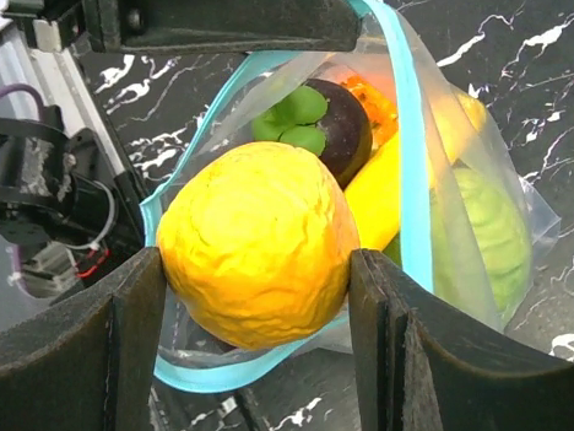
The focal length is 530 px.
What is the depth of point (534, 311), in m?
0.354
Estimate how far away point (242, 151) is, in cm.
15.0
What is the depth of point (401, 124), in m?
0.169
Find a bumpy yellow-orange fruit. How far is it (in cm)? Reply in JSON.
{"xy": [256, 240], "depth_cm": 13.1}
